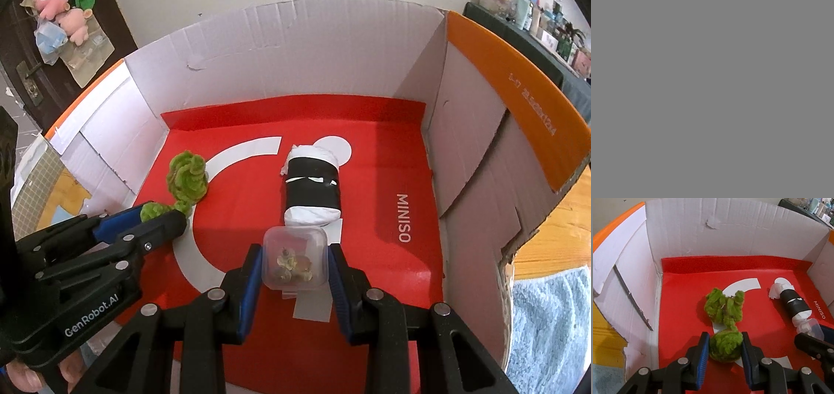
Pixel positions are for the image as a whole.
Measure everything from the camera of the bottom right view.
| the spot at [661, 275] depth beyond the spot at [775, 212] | 4 centimetres |
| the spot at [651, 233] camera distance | 13 centimetres |
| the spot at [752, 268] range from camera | 20 centimetres |
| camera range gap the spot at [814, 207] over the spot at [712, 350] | 54 centimetres |
